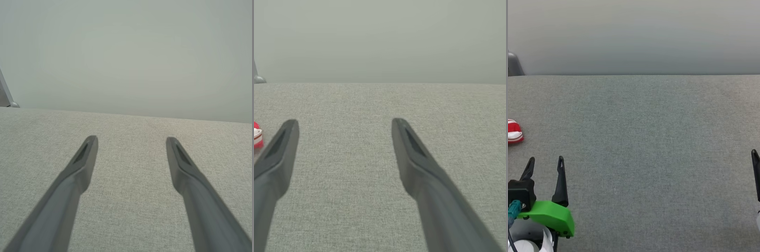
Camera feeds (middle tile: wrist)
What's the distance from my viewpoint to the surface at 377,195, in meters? 0.243
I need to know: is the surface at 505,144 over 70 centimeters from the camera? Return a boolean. false
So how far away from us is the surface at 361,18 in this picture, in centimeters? 55.4
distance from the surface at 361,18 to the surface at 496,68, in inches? 14.6
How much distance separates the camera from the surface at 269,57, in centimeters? 60.7
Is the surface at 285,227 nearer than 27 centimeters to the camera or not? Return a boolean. true
